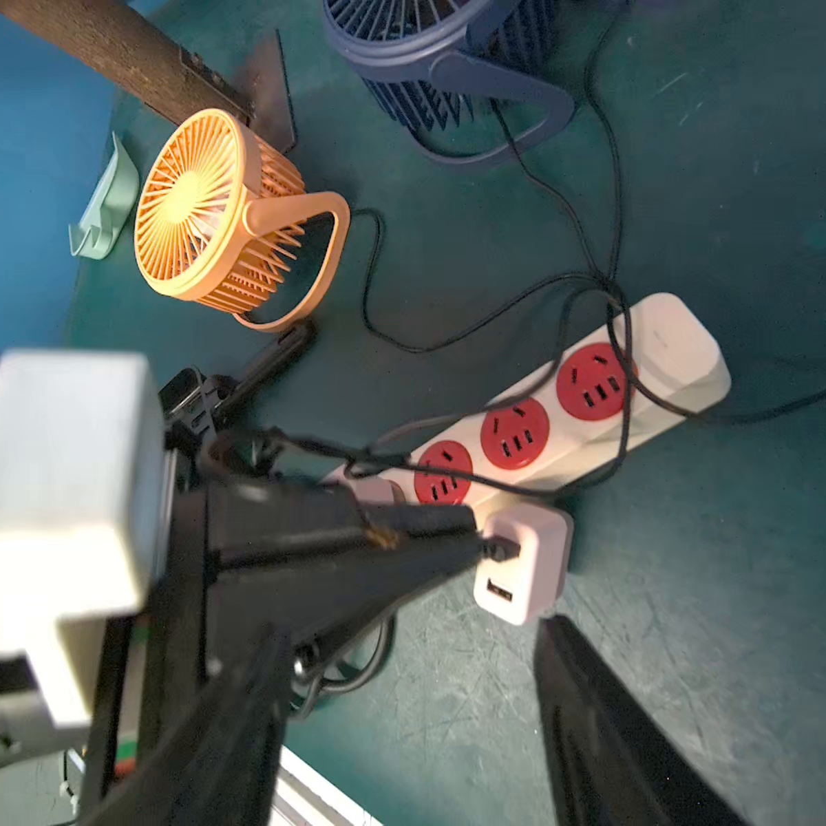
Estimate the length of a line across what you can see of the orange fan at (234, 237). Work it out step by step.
Physical size ≈ 11.5 cm
Edges: (202, 303), (277, 152)
Size in the image = sqrt((277 - 202)^2 + (303 - 152)^2) = 169 px
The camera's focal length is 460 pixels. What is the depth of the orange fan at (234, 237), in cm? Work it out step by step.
Distance from the camera = focal length * physical size / size in the image = 460 * 11.5 / 169 = 31.3 cm
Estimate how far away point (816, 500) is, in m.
0.195
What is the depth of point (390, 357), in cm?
32.7
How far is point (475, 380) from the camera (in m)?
0.288
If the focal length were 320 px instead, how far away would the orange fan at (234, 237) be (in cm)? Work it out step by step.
Distance from the camera = focal length * physical size / size in the image = 320 * 11.5 / 169 = 21.8 cm
